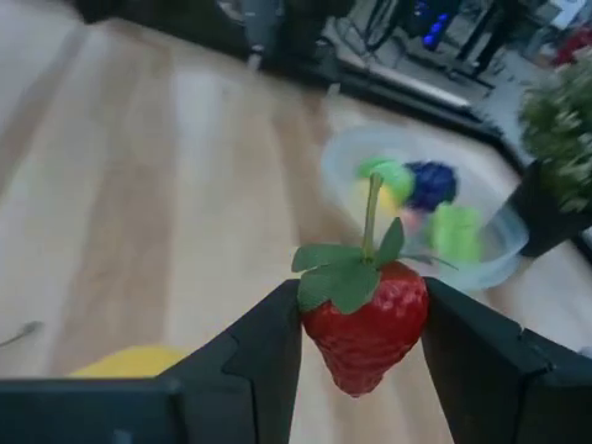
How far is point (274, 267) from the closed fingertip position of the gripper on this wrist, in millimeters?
164

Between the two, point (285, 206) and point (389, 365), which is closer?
point (389, 365)

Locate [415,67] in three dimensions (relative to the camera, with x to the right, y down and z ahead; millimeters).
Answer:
(1130, -1465, 3731)

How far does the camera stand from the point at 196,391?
0.041 m

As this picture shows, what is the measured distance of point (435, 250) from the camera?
11.35 inches

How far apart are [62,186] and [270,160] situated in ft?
0.531

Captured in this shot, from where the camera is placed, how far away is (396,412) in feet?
0.739

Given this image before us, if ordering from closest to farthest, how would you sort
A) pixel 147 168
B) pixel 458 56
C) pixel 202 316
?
1. pixel 202 316
2. pixel 147 168
3. pixel 458 56

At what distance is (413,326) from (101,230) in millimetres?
202

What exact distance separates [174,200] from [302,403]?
0.154 m

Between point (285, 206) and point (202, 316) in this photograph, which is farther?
point (285, 206)

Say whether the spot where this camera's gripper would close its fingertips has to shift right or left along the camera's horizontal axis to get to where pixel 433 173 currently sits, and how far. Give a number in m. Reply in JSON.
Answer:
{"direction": "right", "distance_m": 0.109}

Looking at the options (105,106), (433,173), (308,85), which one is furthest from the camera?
(308,85)

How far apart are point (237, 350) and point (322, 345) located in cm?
3.6

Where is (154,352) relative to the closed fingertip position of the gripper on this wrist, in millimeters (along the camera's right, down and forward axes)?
(-73, 32, 51)

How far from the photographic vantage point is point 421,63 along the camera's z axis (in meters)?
3.911

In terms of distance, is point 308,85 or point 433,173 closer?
point 433,173

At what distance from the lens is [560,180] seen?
32.6 centimetres

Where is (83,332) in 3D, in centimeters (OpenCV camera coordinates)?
(-9.9, 5.2, 19.3)

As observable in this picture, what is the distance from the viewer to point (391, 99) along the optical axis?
1.816 feet

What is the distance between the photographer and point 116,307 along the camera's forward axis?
0.208m

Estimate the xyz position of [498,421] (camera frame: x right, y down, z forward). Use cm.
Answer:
(3.3, 3.2, 6.3)

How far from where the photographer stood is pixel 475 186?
0.497 meters

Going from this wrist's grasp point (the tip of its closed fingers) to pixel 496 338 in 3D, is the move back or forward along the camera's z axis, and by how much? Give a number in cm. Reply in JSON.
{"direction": "back", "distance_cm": 4.1}

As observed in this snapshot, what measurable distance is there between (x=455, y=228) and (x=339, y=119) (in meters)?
0.224

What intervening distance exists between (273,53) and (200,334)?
36.0 centimetres

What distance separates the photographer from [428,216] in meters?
0.366
